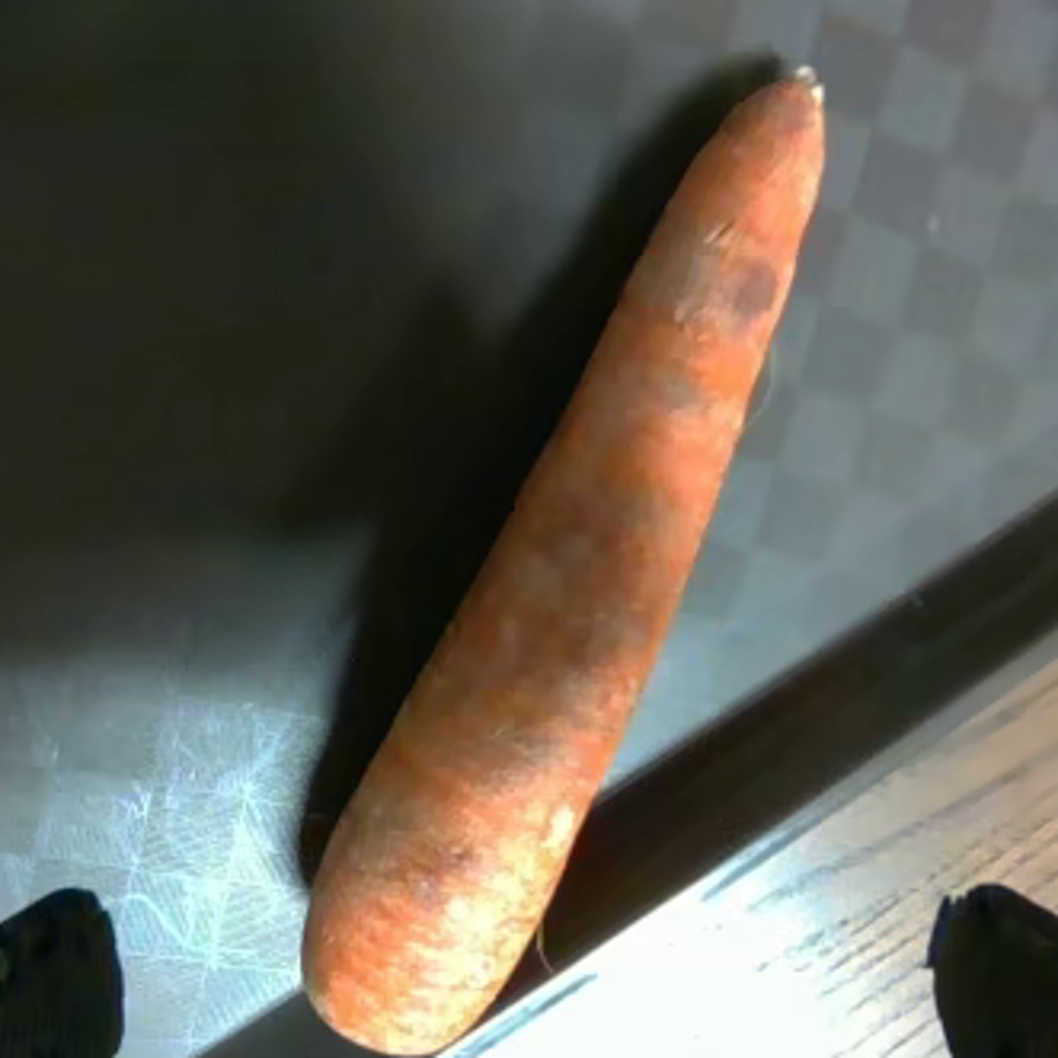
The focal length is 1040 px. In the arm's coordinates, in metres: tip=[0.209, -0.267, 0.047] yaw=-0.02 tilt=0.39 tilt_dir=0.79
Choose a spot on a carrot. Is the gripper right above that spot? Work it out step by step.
Carrot: at (461, 819)
Where the gripper would land: (452, 832)
Gap right in the image: about 0.001 m
Gap up in the image: about 0.001 m
Image right, in the arm's axes = (cos(yaw), sin(yaw)) = (cos(-0.02), sin(-0.02)) = (1.000, -0.020)
Image up, in the arm's axes = (-sin(yaw), cos(yaw)) = (0.020, 1.000)
Move = gap right * image right + gap up * image up = 0.001 * (1.000, -0.020) + 0.001 * (0.020, 1.000) = (0.001, 0.001) m
New position = tip + move = (0.209, -0.267) + (0.001, 0.001) = (0.210, -0.266) m
Length of the move = sqrt(0.001^2 + 0.001^2) = 0.001 m
Lined up (within 0.02 m)? 0.001 < 0.02, so yes
